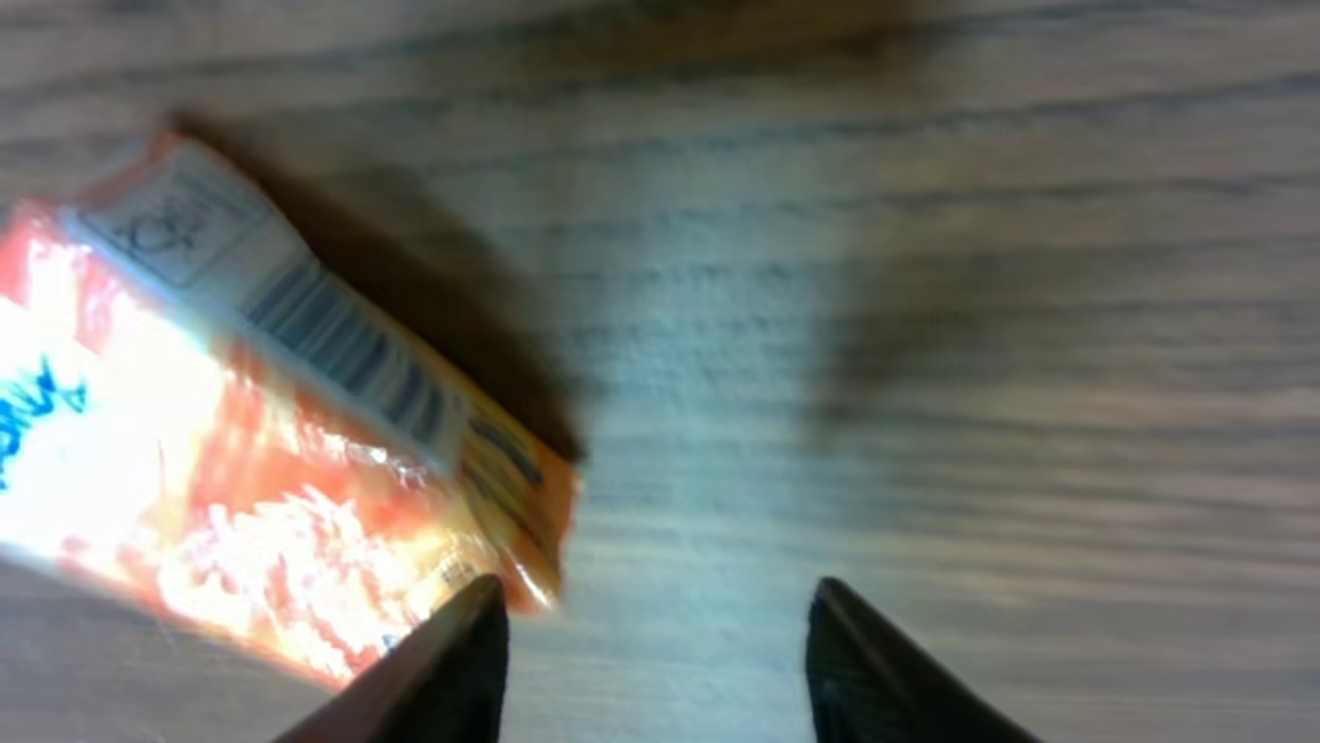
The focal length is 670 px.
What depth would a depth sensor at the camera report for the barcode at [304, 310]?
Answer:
about 8.1 centimetres
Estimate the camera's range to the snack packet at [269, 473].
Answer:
about 8.2 centimetres
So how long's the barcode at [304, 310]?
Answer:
about 2.5 centimetres
